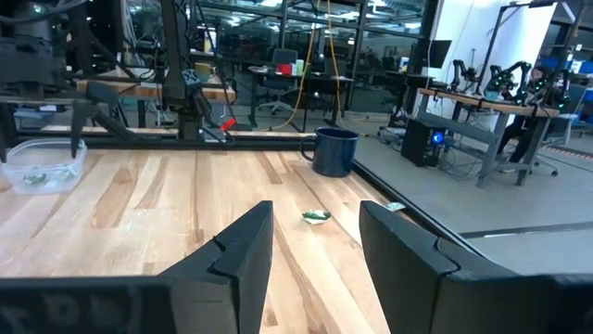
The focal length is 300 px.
which of the spot at pixel 149,270 and the loose packet @ 317,218 does the camera see from farther away
A) the loose packet @ 317,218
B) the spot at pixel 149,270
A) the loose packet @ 317,218
what is distance between the loose packet @ 317,218 and the spot at pixel 476,264
A) 0.127 meters
B) 0.228 meters
C) 0.410 meters
C) 0.410 meters
How far is the spot at pixel 503,256 located from the spot at pixel 571,184?
A) 2.303 meters
B) 1.587 meters
C) 1.093 meters
D) 0.753 meters
A) 2.303 meters
Is the spot at pixel 563,98 set back farther from the camera than the spot at pixel 503,256?
A) Yes
B) No
A) Yes
Who's closer to the camera, the spot at pixel 26,16 or the spot at pixel 142,68?
A) the spot at pixel 142,68
B) the spot at pixel 26,16
B) the spot at pixel 26,16
depth from camera for the spot at pixel 476,264
A) 0.062 meters
B) 0.112 meters
A) 0.062 meters
From the camera, how far is the spot at pixel 571,184?
A) 5.000 meters
B) 3.309 meters
C) 7.556 meters
B) 3.309 meters
